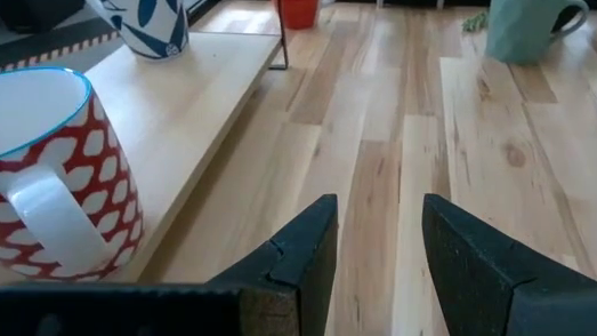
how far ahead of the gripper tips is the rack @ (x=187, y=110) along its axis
around 24.5 centimetres

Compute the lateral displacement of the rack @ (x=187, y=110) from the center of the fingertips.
left: 16.7 centimetres

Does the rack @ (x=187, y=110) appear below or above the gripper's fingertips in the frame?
above

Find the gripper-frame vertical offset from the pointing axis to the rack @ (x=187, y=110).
down: 3.1 centimetres

